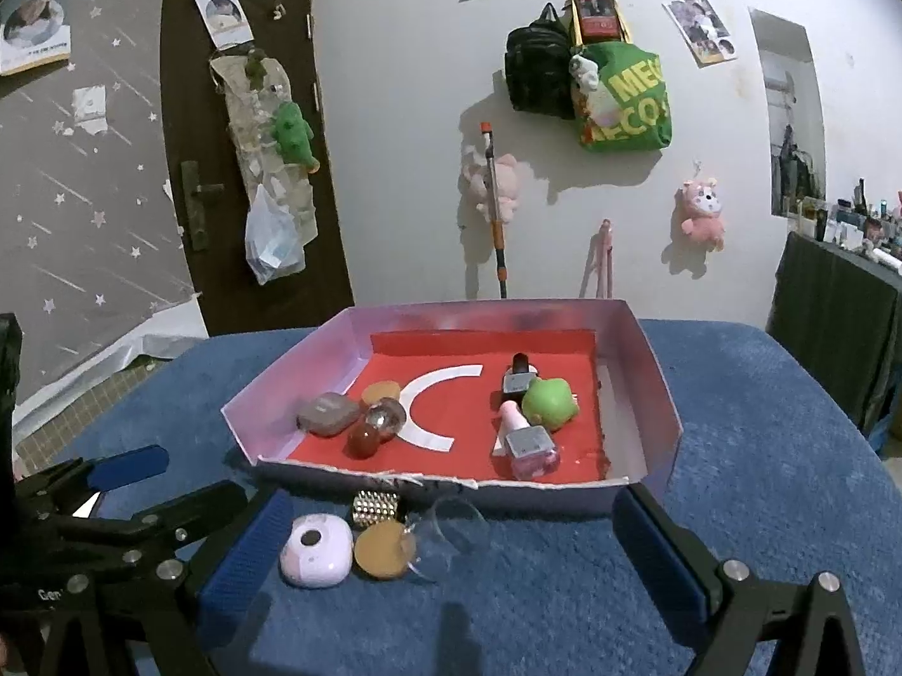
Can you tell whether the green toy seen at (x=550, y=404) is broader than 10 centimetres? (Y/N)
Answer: N
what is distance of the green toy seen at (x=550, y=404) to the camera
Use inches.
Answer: 11.4 inches
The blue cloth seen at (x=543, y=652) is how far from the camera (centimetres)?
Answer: 15.2 centimetres
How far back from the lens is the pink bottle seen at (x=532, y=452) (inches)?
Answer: 10.1 inches
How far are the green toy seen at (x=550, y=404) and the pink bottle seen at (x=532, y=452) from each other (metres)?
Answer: 0.049 metres
